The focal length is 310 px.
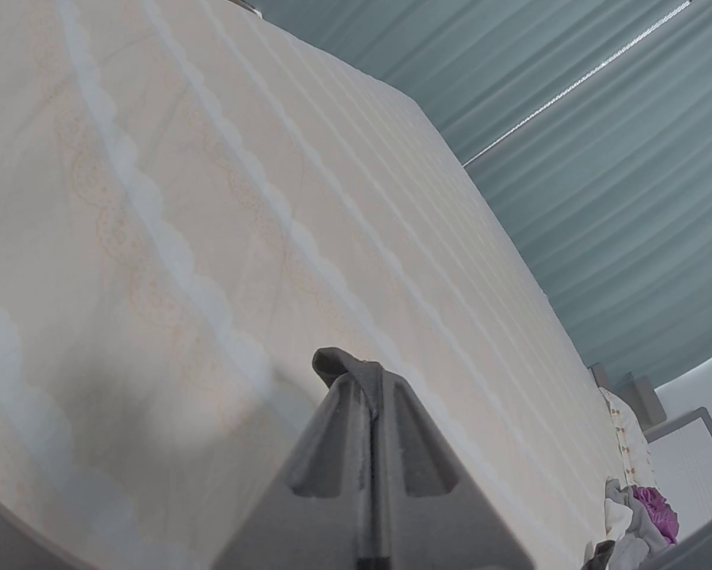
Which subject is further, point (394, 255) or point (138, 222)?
point (394, 255)

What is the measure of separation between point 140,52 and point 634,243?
1696 millimetres

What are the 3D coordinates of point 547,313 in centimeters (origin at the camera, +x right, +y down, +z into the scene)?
(59.1, 11.0, 86.5)

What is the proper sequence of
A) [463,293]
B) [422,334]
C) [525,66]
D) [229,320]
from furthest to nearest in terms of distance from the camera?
[525,66], [463,293], [422,334], [229,320]

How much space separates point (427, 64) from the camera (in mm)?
1125

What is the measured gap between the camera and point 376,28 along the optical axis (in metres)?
1.133

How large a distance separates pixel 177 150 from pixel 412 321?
0.639 ft

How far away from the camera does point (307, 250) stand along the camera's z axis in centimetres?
18.4

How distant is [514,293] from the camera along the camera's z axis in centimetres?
60.4

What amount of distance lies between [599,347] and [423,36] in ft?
5.901

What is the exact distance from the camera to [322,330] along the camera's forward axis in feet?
0.540

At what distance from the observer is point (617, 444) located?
88.8 cm

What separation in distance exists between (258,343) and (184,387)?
0.038 m

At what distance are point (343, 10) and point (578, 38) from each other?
113.9cm

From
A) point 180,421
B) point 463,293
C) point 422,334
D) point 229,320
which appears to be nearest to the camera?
point 180,421

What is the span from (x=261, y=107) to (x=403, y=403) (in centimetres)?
23.4

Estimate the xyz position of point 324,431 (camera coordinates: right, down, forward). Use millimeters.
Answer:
(-8, 36, 74)

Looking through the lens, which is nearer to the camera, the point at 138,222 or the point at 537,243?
the point at 138,222

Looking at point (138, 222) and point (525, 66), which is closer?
point (138, 222)

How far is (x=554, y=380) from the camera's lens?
520 millimetres

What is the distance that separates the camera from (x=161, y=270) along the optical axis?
112mm

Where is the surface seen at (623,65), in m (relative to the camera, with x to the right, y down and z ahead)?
(1.125, -0.854, 0.777)

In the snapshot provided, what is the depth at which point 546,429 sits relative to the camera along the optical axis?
36.4 cm
